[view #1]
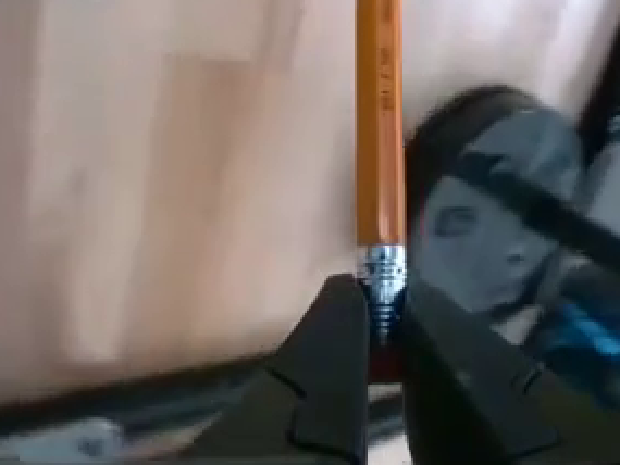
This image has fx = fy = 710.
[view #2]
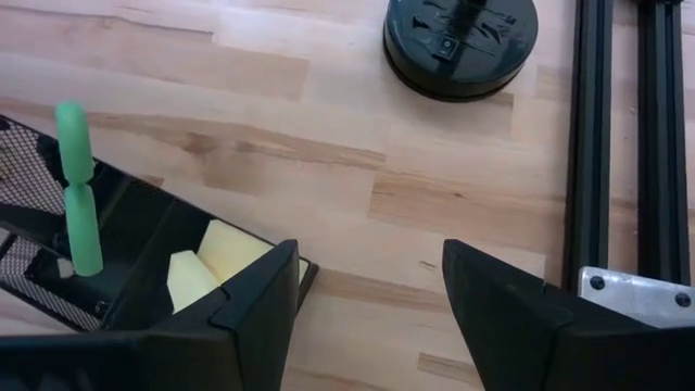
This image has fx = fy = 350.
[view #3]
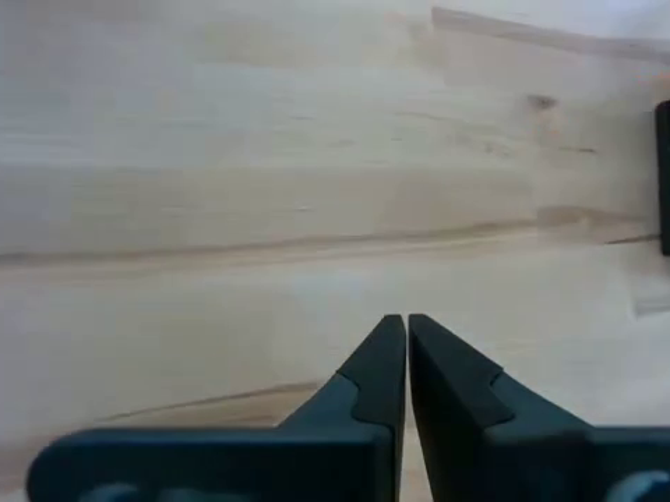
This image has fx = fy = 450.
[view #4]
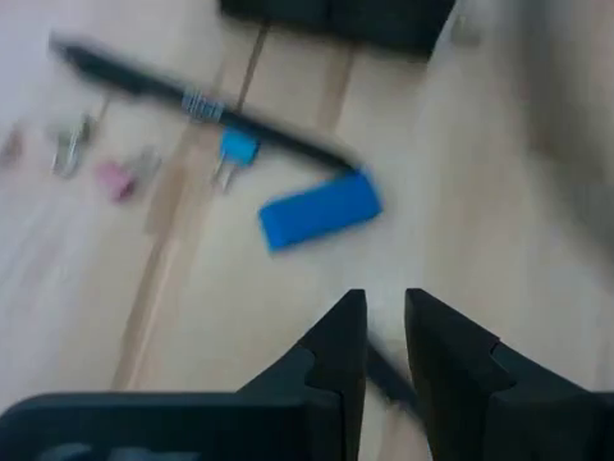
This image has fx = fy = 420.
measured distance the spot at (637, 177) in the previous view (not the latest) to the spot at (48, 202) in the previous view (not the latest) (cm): 30.7
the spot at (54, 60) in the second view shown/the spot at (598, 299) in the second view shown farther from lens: spot at (54, 60) in the second view shown
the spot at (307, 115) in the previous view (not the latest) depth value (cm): 20.0
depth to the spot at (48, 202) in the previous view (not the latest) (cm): 16.4
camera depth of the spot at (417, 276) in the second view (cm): 26.8
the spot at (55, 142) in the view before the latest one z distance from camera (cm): 16.7
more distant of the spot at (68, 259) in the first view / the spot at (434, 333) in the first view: spot at (68, 259) in the first view
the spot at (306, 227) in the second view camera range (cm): 28.1
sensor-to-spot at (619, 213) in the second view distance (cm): 27.4
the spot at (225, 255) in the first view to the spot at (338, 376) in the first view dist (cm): 25.3
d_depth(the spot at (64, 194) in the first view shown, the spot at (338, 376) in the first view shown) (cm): 19.2
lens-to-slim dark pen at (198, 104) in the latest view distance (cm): 18.2
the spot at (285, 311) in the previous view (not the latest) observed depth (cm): 18.6
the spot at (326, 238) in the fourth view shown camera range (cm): 17.6
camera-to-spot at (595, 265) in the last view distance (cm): 17.6
